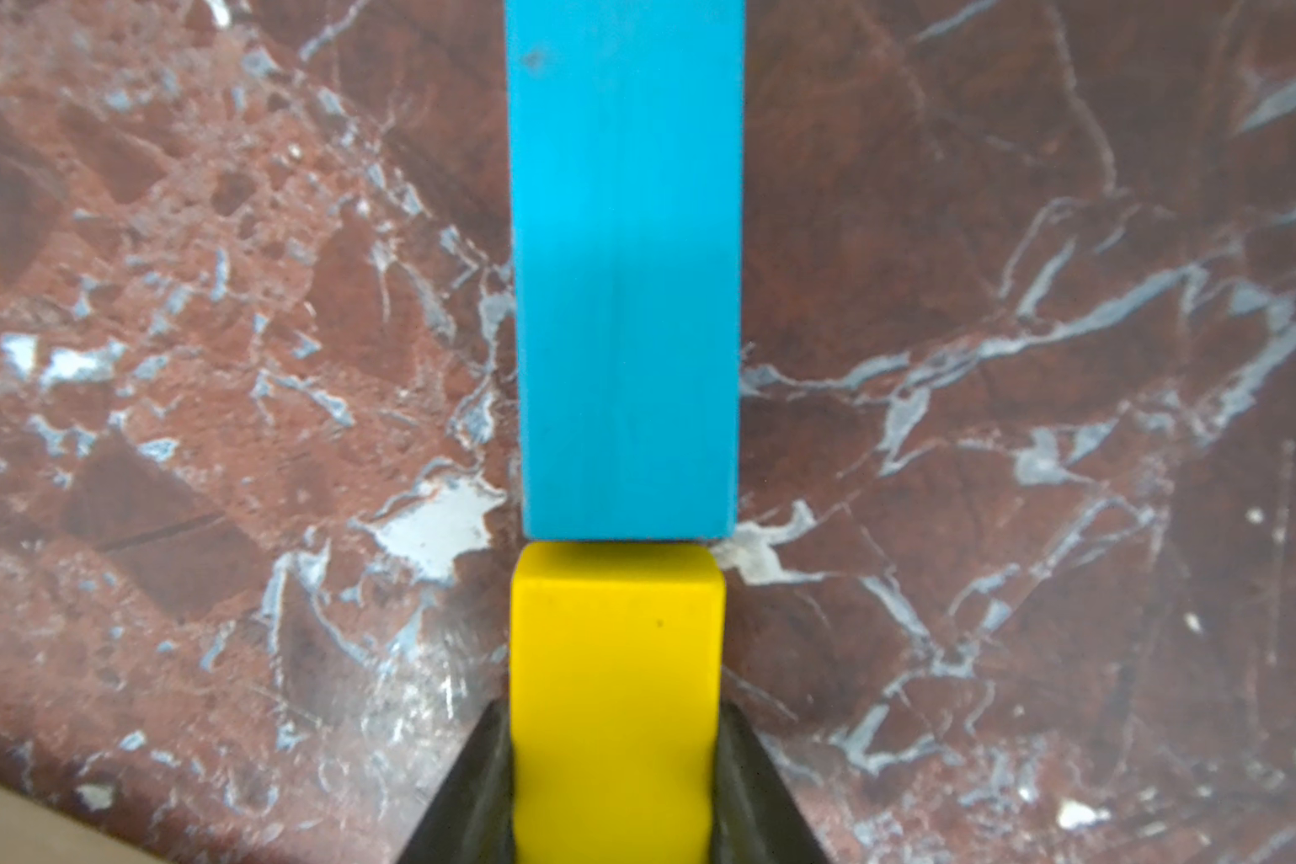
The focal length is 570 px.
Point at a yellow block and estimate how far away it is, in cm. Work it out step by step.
Position in the image: (617, 608)
Opposite edges: (511, 721), (717, 723)
Apparent span = sqrt((717 - 511)**2 + (723 - 721)**2) = 206 px
Actual span ~ 2.9 cm
Distance = focal length * actual span / apparent span = 570 * 2.9 / 206 = 8.0 cm
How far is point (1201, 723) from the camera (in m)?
0.10
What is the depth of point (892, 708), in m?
0.10
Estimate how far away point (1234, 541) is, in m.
0.09
